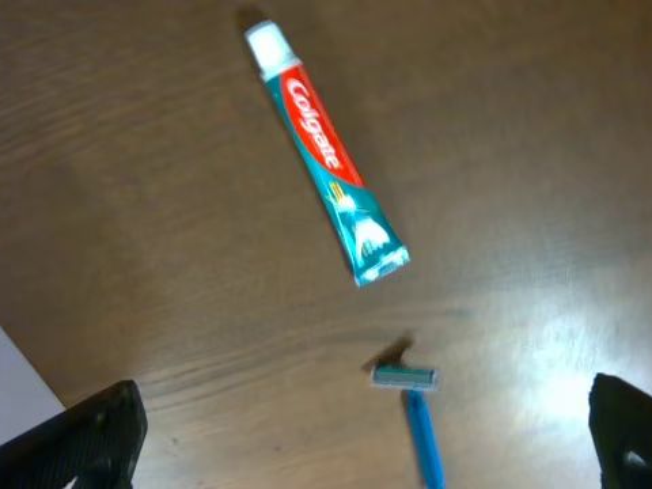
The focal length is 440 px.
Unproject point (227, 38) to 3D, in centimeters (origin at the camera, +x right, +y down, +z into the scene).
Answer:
(-5.2, -10.9, 23.6)

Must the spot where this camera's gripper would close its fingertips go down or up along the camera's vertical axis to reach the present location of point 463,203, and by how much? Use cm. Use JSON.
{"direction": "up", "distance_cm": 5.9}

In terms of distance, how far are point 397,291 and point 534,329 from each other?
3.63 inches

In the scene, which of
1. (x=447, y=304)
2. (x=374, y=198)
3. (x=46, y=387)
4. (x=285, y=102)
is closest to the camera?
(x=285, y=102)

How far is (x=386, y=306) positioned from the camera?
27.3 cm

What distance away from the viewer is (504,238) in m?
0.257

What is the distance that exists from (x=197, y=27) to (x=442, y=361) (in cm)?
24.2

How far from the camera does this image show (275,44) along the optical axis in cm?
21.8

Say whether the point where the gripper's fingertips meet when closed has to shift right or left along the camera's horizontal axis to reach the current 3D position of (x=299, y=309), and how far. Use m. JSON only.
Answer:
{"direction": "left", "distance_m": 0.022}

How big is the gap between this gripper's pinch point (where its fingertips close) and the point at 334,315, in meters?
0.182

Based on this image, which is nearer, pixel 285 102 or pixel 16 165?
pixel 285 102

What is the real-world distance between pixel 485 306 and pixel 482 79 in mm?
134

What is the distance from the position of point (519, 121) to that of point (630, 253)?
109 mm

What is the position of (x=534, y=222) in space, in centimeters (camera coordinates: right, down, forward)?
(12.4, -1.3, 25.3)

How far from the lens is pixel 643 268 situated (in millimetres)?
258

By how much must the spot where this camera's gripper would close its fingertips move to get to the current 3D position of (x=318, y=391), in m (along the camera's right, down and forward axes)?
(-0.011, 0.063, 0.197)

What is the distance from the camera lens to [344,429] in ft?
0.980

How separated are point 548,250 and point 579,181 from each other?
4.4 centimetres

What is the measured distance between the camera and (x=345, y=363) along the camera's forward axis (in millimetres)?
285

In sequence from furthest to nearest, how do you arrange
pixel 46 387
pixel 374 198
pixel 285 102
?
1. pixel 46 387
2. pixel 374 198
3. pixel 285 102

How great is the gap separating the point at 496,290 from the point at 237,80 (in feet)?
0.638

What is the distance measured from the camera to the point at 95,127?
9.95 inches

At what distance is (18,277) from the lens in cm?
28.0

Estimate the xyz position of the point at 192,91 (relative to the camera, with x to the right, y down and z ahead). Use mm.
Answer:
(-72, -83, 245)

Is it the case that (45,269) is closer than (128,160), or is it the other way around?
(128,160)

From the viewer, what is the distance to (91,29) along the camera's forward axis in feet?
0.784
